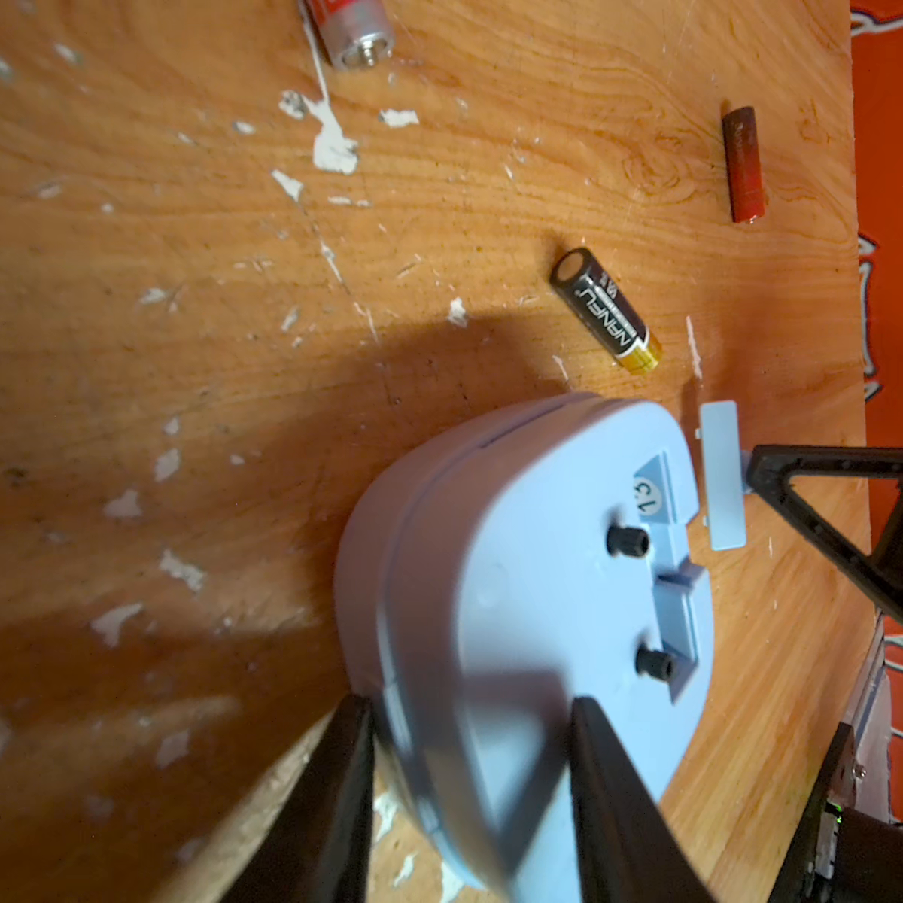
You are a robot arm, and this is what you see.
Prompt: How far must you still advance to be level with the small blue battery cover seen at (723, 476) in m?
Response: 0.124 m

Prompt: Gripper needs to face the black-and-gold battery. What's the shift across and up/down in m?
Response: 0.039 m to the right; 0.047 m up

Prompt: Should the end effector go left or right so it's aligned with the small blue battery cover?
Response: Right

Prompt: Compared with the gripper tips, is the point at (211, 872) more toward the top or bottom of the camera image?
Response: Bottom

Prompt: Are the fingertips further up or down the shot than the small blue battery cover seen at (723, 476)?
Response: Down

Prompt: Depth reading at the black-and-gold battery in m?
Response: 0.158 m

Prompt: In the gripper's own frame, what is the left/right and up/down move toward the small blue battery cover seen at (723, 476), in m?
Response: 0.102 m to the right; 0.024 m down

